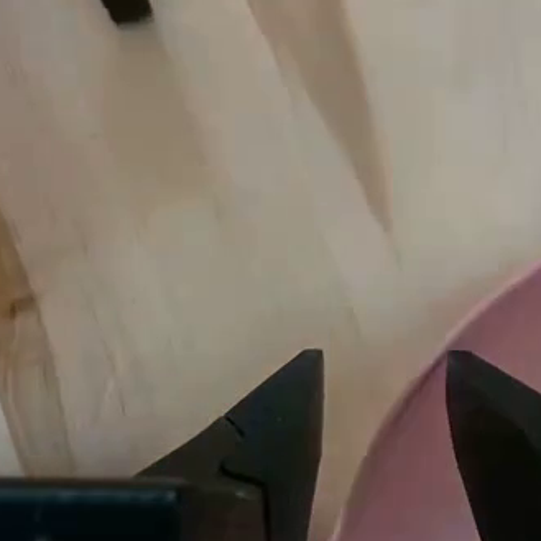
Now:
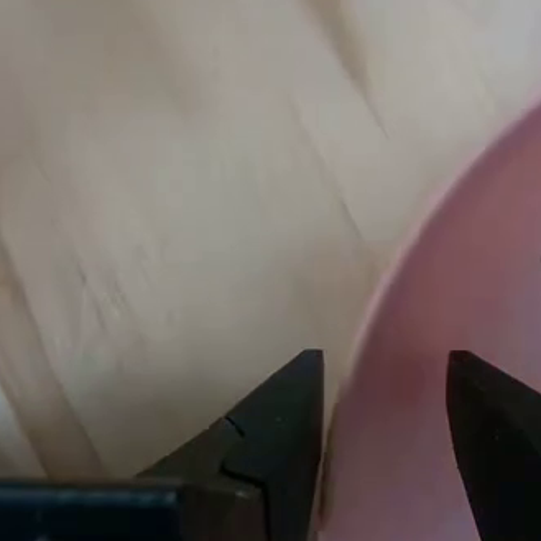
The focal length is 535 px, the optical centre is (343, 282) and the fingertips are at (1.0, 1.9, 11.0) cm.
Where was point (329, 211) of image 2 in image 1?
[343, 329]
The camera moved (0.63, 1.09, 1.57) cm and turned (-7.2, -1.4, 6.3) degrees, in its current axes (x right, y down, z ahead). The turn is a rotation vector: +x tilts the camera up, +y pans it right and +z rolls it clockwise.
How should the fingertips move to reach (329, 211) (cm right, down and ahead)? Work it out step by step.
Same point in image 1: (343, 329)
Lens distortion: small
Corrected for the turn = (343, 329) rotated by (7.2, 1.4, -6.3) degrees = (357, 261)
Disparity in y = 261 - 211 = 50 px
Pixels from centre = 261 - 282 = -21 px
Depth = (focal length · move down - pixels from centre · move ahead) / disparity = (535 · 1.09 - (-21) · 1.57) / 50 = (583.15 - (-32.97)) / 50 = 616.12 / 50 = 12.3 cm
Right of the camera = (x - centre x) · depth / focal length = (329 - 343) · 12.3 / 535 = -0.3 cm
Down from the camera = (y - centre y) · depth / focal length = (211 - 282) · 12.3 / 535 = -1.6 cm
Offset = (right, down, depth) - fingertips = (-0.3, -1.6, 12.3) - (1.0, 1.9, 11.0) = (-1.3, -3.5, 1.3) cm
Is that point where the fingertips would close? no
